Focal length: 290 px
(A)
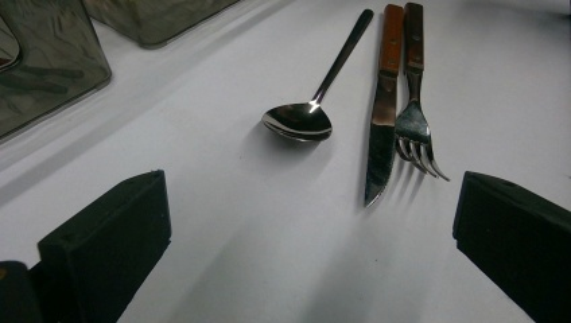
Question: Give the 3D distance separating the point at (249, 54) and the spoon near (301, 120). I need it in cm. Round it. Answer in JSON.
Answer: {"estimate_cm": 8}

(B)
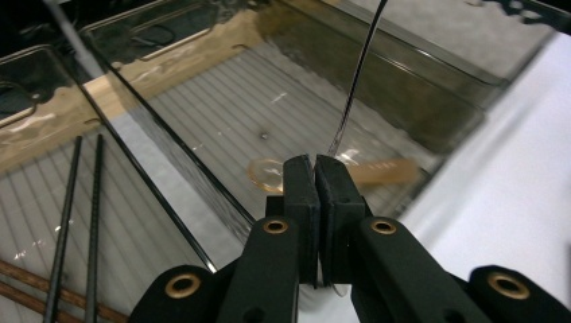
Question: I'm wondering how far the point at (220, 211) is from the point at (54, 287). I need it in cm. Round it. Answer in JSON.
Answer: {"estimate_cm": 11}

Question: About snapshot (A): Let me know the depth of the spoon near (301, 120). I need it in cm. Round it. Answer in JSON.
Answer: {"estimate_cm": 15}

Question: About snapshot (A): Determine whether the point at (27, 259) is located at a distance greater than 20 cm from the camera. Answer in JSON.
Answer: {"estimate": false}

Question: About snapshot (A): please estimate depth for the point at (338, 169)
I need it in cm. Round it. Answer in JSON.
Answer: {"estimate_cm": 16}

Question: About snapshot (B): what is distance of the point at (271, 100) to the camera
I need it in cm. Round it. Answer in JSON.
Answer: {"estimate_cm": 29}

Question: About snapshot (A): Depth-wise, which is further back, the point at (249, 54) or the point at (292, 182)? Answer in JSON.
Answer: {"estimate": "point at (249, 54)"}

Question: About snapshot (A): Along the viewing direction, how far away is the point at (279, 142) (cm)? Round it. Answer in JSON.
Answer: {"estimate_cm": 16}

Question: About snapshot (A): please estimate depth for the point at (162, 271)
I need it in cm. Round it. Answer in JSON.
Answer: {"estimate_cm": 12}

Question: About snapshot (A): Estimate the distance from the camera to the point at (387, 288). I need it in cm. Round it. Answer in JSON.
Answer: {"estimate_cm": 12}

